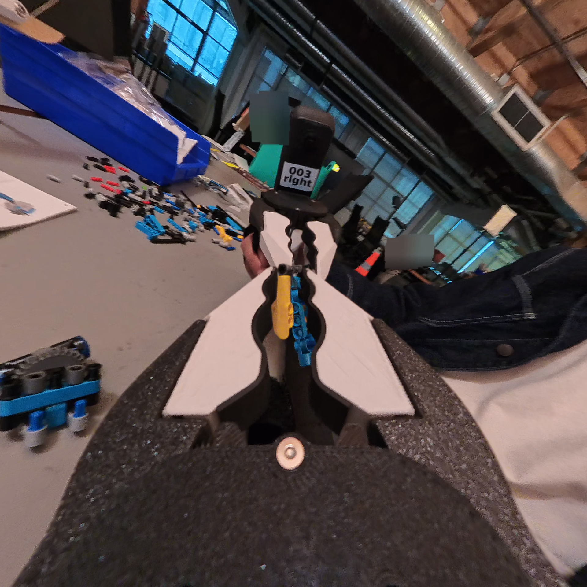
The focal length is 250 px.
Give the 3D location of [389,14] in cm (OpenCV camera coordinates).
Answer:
(102.4, -296.2, 261.5)

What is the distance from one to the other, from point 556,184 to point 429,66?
89.70 inches

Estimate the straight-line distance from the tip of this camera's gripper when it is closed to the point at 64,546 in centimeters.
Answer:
13.1

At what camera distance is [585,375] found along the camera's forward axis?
27.4 cm

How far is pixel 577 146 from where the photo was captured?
10.965 feet

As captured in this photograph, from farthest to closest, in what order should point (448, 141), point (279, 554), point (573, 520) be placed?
point (448, 141) > point (573, 520) > point (279, 554)

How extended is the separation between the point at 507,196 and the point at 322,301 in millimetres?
6343

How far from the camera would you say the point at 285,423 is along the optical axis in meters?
0.216

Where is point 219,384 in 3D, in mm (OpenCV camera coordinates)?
(-21, 26, 70)

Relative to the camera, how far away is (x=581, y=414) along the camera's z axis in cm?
25.9

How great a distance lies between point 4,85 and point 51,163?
0.753 ft

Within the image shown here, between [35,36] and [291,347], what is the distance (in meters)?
0.503

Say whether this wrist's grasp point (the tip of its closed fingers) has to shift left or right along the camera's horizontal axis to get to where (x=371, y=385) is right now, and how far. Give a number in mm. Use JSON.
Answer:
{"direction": "right", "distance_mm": 22}

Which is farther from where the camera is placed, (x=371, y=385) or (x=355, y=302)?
(x=355, y=302)

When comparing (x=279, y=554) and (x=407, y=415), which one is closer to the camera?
(x=279, y=554)

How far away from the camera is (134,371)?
0.184 m

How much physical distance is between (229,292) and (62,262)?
16.9 cm

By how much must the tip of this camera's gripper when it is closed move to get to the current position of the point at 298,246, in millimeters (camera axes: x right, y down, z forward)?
(5, -38, 119)

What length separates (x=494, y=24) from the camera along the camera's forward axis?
2720 millimetres

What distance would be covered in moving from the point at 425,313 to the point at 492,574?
443mm

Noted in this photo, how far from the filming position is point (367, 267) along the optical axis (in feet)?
6.605

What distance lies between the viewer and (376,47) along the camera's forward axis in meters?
3.789

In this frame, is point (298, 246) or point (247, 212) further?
point (247, 212)

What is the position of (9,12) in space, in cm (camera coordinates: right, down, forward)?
(-30.9, -30.6, 26.8)

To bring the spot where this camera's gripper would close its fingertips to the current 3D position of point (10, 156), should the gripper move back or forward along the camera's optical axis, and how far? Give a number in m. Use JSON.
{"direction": "forward", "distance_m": 0.140}

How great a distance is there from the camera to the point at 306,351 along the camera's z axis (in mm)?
137

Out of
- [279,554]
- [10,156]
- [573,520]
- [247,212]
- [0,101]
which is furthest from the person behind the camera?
[247,212]
